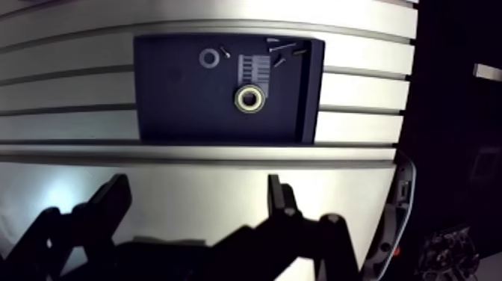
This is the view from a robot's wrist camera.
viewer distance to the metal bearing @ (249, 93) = 33.1 cm
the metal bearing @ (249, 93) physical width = 3.4 cm
